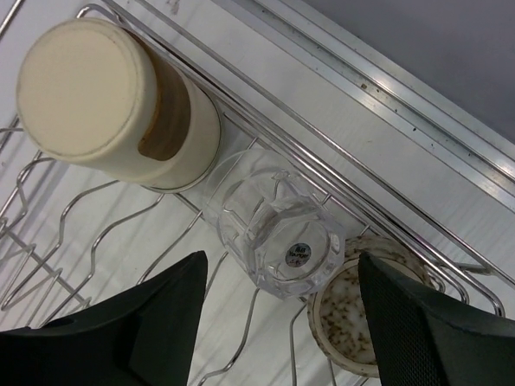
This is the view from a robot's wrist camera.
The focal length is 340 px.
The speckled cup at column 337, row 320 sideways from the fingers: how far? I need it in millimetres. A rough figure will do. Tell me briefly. My estimate is 29 millimeters to the right.
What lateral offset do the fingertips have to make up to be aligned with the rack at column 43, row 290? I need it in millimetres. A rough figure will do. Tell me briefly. Approximately 203 millimeters to the left.
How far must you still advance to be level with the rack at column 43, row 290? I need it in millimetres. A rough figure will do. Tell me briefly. 50 millimeters in the pointing direction.
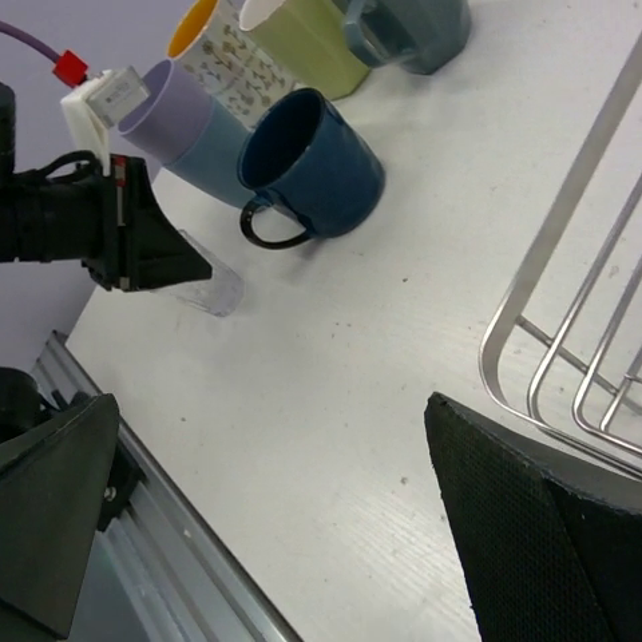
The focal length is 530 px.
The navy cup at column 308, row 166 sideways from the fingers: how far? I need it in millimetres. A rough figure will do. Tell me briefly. My estimate is 26 millimeters to the right.
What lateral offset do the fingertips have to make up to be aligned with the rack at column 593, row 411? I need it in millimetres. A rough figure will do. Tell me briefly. Approximately 158 millimeters to the right.
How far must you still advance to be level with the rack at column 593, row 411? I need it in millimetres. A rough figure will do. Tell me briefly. 50 millimeters in the pointing direction.
